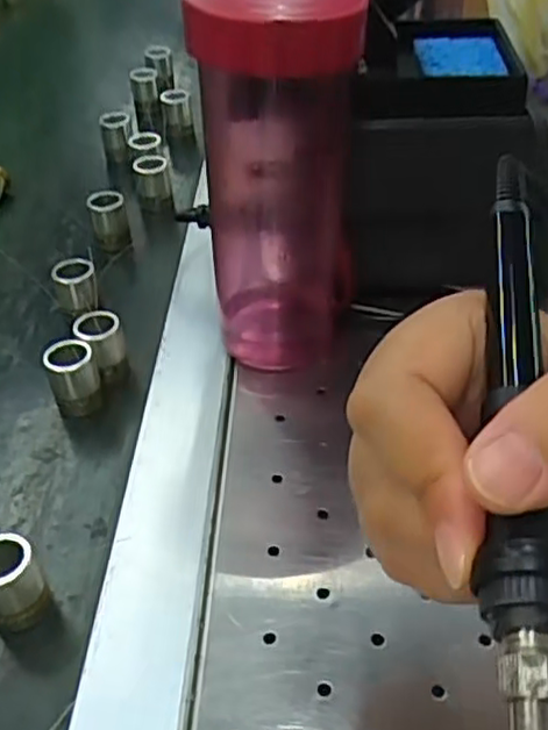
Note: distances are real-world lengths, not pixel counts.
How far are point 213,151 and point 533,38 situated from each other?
1.698 feet

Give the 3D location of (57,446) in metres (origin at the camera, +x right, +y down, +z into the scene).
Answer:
(-0.100, 0.038, 0.363)

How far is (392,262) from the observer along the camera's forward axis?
420mm

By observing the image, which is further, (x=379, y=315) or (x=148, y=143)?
(x=148, y=143)

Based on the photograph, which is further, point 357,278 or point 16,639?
point 357,278

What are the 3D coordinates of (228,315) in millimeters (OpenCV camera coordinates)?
(-24, -26, 414)

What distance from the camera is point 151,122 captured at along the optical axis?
69.1 centimetres

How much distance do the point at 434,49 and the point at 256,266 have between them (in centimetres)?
14.5

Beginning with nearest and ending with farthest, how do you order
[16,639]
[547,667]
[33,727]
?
[547,667], [33,727], [16,639]

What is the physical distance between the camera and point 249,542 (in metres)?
0.31

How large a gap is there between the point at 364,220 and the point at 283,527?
7.00 inches

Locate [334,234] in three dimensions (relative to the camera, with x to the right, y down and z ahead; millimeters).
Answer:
(32, -69, 414)

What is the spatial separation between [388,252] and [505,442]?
27.6cm

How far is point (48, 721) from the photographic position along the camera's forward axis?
10.15 inches

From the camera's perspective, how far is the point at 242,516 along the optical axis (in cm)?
31.6

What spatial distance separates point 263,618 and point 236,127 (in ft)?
0.75

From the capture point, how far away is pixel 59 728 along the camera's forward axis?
10.12 inches

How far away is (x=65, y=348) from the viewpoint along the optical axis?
14.66 inches

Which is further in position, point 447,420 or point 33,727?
point 33,727

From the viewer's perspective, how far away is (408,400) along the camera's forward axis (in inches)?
6.73

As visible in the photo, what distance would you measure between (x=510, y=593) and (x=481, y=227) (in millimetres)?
291

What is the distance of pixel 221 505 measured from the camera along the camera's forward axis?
12.57 inches

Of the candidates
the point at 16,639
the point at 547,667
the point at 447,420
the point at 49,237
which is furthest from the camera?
the point at 49,237
